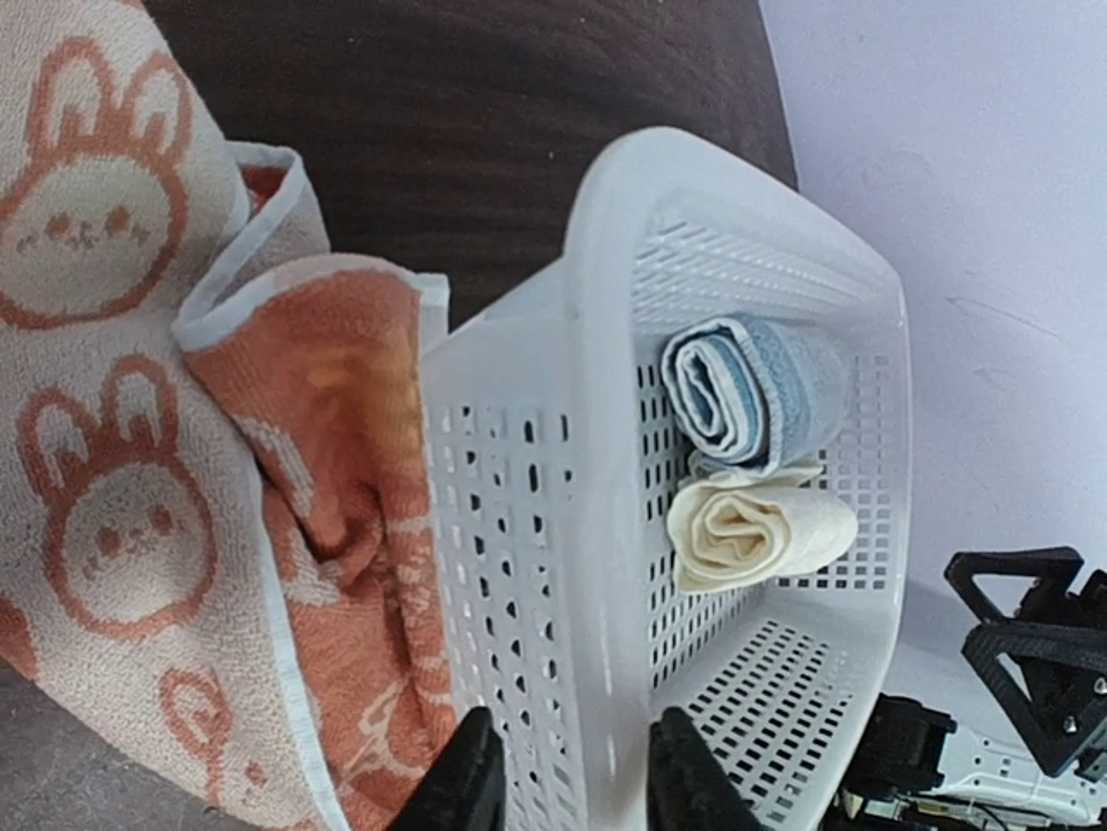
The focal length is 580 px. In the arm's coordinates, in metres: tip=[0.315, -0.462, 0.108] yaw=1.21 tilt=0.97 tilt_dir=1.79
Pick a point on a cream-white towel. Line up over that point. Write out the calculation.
Cream-white towel: at (739, 535)
Going straight down, the gripper lands at: (573, 734)
Offset right in the picture ≈ 0.182 m
Offset up in the picture ≈ 0.013 m
Picture right, in the arm's axes = (cos(yaw), sin(yaw)) = (cos(1.21), sin(1.21)) = (0.353, 0.936)
Picture up, in the arm's axes = (-sin(yaw), cos(yaw)) = (-0.936, 0.353)
Move = offset right × picture right + offset up × picture up = 0.182 × (0.353, 0.936) + 0.013 × (-0.936, 0.353) = (0.052, 0.175) m
Goal = tip + move = (0.315, -0.462) + (0.052, 0.175) = (0.367, -0.287) m
Length of the move = √(0.052² + 0.175²) = 0.183 m
Lined up to begin with (within 0.02 m)? 0.183 ≥ 0.02, so no
